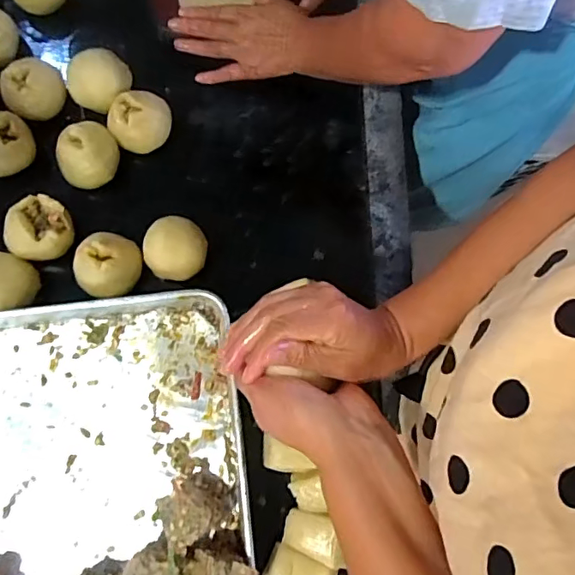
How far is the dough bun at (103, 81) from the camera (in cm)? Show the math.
Edges: (65, 81), (132, 81)
Real span: about 8.4 cm
Span in the image = 132 - 65 = 67 px
Focal length: about 510 px
Distance from the camera = focal length * real span / span in the image = 510 * 8.4 / 67 = 63.9 cm
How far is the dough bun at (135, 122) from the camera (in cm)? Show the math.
Edges: (106, 121), (172, 121)
Real span: about 8.1 cm
Span in the image = 172 - 106 = 66 px
Distance from the camera = focal length * real span / span in the image = 510 * 8.1 / 66 = 62.6 cm
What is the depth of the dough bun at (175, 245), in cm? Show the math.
Edges: (174, 215), (174, 282)
Real span: about 7.7 cm
Span in the image = 282 - 215 = 67 px
Distance from the camera = focal length * real span / span in the image = 510 * 7.7 / 67 = 58.6 cm
